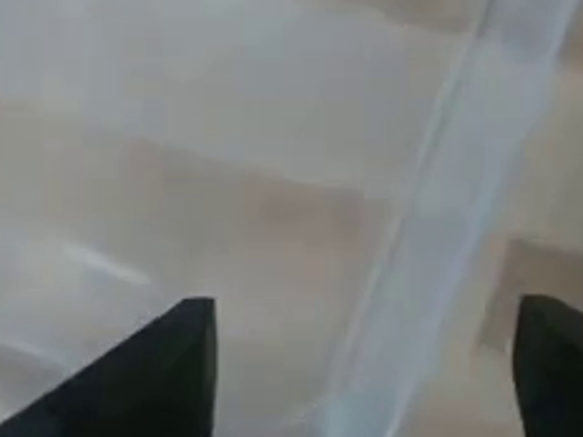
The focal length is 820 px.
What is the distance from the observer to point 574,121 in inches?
7.72

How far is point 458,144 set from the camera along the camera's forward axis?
0.20 metres

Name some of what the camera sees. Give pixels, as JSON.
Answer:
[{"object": "clear basket", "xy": [209, 64]}]

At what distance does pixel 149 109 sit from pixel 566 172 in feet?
0.34

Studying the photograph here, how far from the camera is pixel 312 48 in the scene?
19.7 cm

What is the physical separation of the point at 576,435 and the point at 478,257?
0.12m

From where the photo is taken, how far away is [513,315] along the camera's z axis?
212 mm

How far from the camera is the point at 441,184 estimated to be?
8.03 inches

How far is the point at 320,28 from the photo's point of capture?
0.20 metres

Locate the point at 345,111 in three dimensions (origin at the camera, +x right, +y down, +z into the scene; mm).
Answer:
(13, -26, 201)

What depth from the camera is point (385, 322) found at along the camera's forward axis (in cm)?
21.6

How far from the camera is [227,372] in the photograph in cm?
22.5

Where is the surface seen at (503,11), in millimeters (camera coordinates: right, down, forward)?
(50, -49, 190)

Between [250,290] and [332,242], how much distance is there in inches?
1.02

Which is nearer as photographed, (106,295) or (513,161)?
(513,161)

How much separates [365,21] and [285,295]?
0.07m

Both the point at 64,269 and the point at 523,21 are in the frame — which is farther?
the point at 64,269

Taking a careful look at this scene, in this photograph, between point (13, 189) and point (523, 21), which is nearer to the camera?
point (523, 21)
